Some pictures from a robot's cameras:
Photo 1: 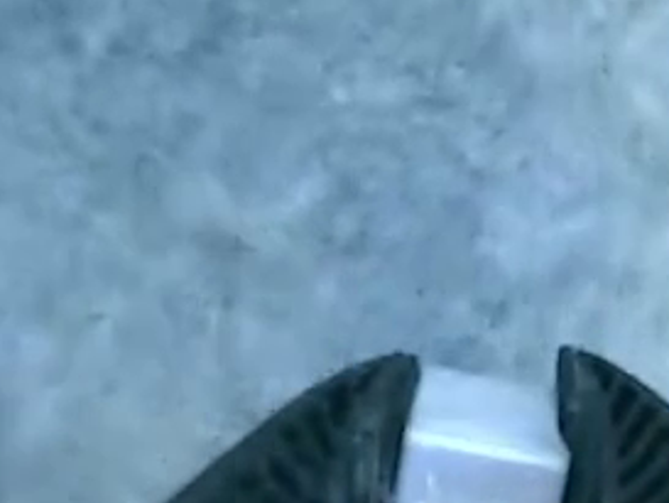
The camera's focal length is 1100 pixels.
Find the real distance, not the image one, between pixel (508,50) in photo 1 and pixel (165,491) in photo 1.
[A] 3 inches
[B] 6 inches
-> A
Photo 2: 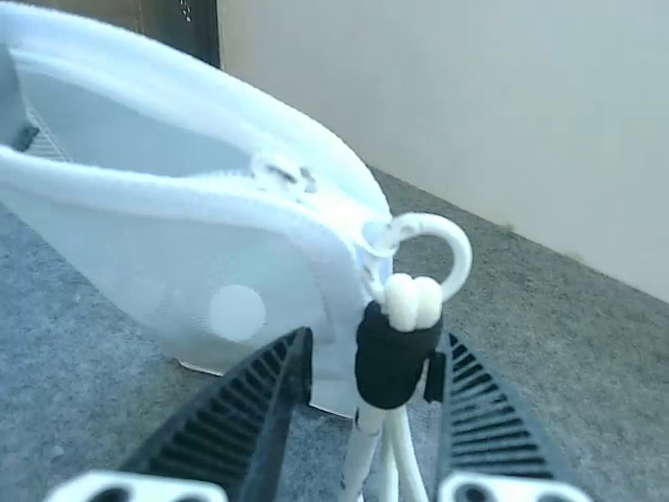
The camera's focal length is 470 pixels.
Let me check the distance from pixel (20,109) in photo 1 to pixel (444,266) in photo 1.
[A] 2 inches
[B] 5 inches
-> A
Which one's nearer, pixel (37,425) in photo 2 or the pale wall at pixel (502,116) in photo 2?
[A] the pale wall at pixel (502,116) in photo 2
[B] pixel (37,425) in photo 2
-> B
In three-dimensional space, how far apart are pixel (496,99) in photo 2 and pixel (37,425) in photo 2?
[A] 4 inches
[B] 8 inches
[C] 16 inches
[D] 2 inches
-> C
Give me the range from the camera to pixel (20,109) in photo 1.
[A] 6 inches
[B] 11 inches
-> A
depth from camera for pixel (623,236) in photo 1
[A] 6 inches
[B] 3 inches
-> A
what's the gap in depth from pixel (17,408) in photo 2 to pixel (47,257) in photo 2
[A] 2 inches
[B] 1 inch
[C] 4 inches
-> C
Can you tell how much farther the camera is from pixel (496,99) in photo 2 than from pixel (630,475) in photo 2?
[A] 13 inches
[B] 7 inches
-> B
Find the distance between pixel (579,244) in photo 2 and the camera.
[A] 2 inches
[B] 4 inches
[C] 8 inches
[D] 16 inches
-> D
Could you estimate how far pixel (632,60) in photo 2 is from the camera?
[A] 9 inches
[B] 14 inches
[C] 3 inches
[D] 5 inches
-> B
